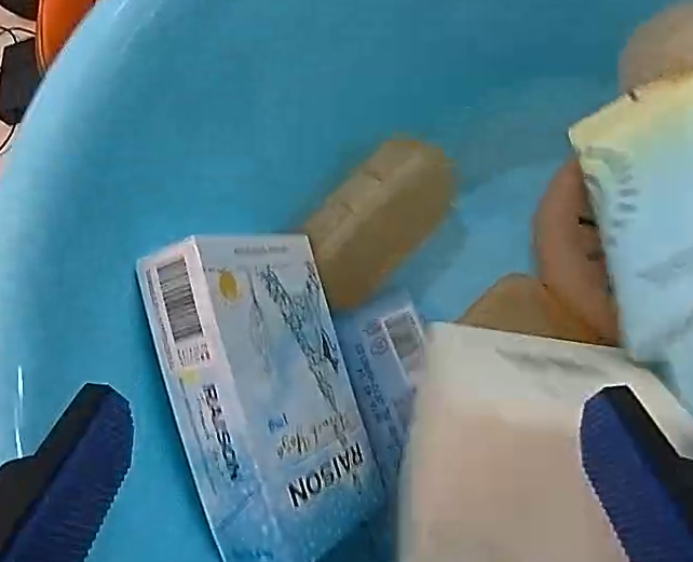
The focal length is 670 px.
### Who is nearer to the camera, the tan soap bar located at (x=380, y=219) or the pale blue tube located at (x=676, y=240)? Tell me briefly.
The pale blue tube is the nearer one.

### How far apart, point to point, are the tan soap bar located at (x=380, y=219) and the spot at (x=444, y=202)? Tell me briefly.
2.9 cm

### What's the camera depth reading for the cream carton located at (x=508, y=508)? Tell me briefly.
I'd estimate 13.3 cm.

### Which is the more faraway one, the spot at (x=354, y=242) or the big light-blue basin located at (x=248, y=87)? Tell me briefly.
Farther: the spot at (x=354, y=242)

### The blue RAISON box located at (x=267, y=411) is how far from the camera? Tell me briefly.
I'd say 15.5 cm.

### Give me the range from the camera to the spot at (x=352, y=353). Tell me briefly.
That's 20.4 cm.

### How far is the spot at (x=692, y=284) from where the picture was taken? Tell me briefly.
The camera is 14.1 cm from the spot at (x=692, y=284).

